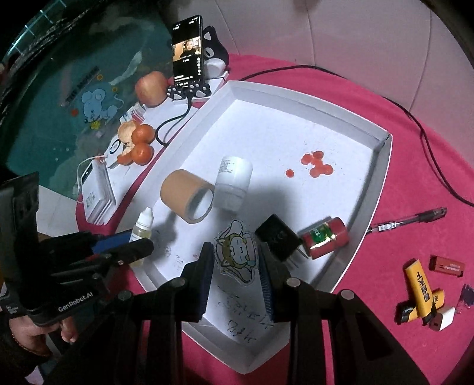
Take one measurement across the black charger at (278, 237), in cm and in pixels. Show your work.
Actual span ≈ 4.2 cm
Edge pixels: (263, 222), (293, 252)
Span in the image = √((293 - 263)² + (252 - 222)²) = 42 px
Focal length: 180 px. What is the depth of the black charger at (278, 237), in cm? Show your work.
Distance = focal length × actual span / span in the image = 180 × 4.2 / 42 = 18.0 cm
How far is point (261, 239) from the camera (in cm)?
17.7
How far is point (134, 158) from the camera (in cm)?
28.7
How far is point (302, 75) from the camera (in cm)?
26.1
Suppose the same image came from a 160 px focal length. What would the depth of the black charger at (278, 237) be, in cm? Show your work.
Distance = focal length × actual span / span in the image = 160 × 4.2 / 42 = 16.0 cm
